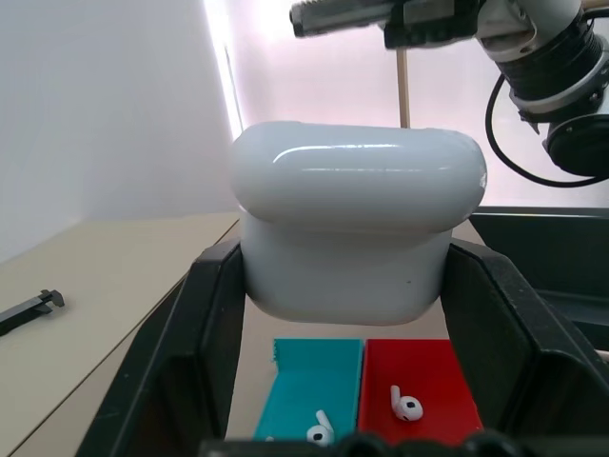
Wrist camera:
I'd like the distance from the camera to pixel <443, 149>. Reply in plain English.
Pixel <443, 149> sits 2.8 in from the camera.

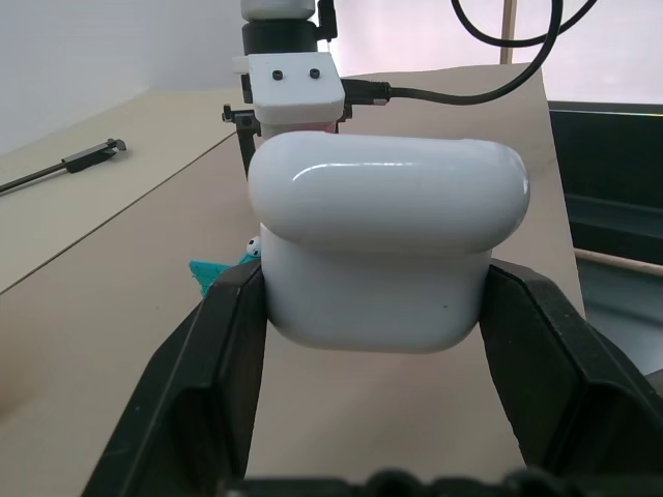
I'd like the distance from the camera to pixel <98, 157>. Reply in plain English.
Pixel <98, 157> sits 19.9 in from the camera.

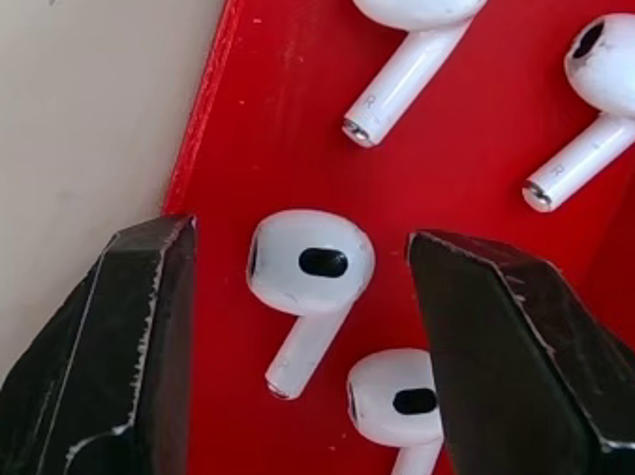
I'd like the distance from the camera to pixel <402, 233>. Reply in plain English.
Pixel <402, 233> sits 4.6 in from the camera.

